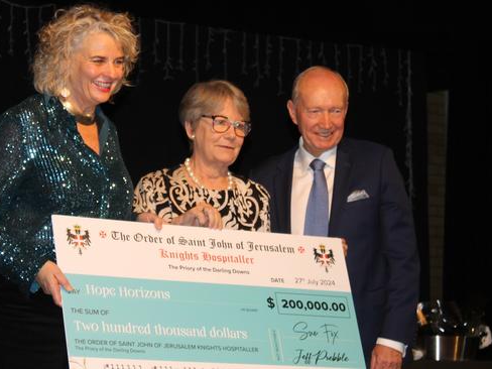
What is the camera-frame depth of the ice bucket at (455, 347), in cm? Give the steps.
Edges: (423, 347), (479, 348)
Actual size across the line of sight ≈ 31.5 cm
Apparent size = √((479 - 423)² + (348 - 347)²) = 56 px
Focal length ≈ 950 px
Distance from the camera = focal length · actual size / apparent size = 950 · 31.5 / 56 = 534.4 cm
